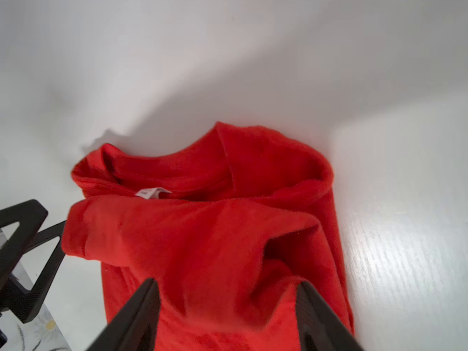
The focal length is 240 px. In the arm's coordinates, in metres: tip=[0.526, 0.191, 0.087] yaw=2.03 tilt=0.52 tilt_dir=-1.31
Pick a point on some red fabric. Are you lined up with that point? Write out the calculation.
Red fabric: pixel (245, 186)
Where the gripper would land: (276, 208)
Error right in the picture ≈ -0.019 m
Error up in the picture ≈ 0.016 m
Picture right, in the arm's axes = (cos(yaw), sin(yaw)) = (cos(2.03), sin(2.03)) = (-0.443, 0.896)
Picture up, in the arm's axes = (-sin(yaw), cos(yaw)) = (-0.896, -0.443)
Move = error right × picture right + error up × picture up = -0.019 × (-0.443, 0.896) + 0.016 × (-0.896, -0.443) = (-0.006, -0.024) m
Target = tip + move = (0.526, 0.191) + (-0.006, -0.024) = (0.520, 0.167) m
Length of the move = √((-0.006)² + (-0.024)²) = 0.025 m
Lined up (within 0.02 m)? 0.025 ≥ 0.02, so no
